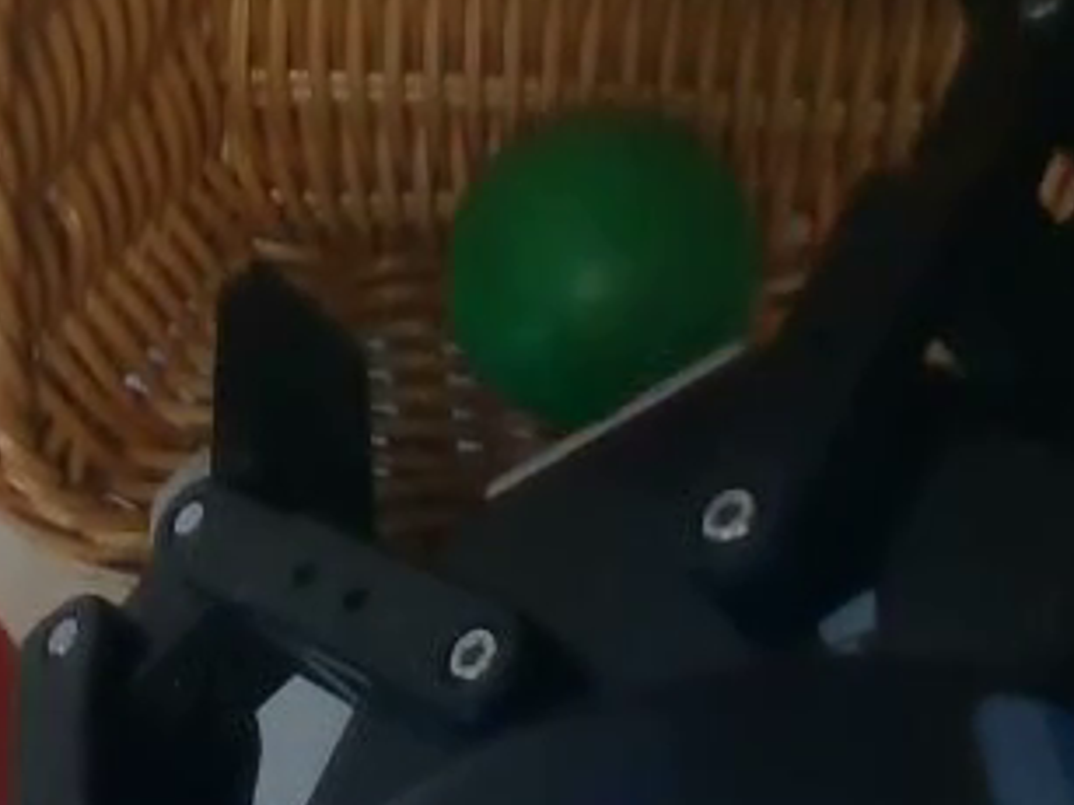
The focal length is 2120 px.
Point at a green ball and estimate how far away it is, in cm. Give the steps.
Pixel: (603, 236)
Endpoints: (454, 338), (733, 177)
Apparent span = √((733 - 454)² + (338 - 177)²) = 322 px
Real span ≈ 4.4 cm
Depth = focal length · real span / apparent span = 2120 · 4.4 / 322 = 29.0 cm
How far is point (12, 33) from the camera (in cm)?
24.6
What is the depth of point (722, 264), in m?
0.280
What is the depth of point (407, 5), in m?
0.292
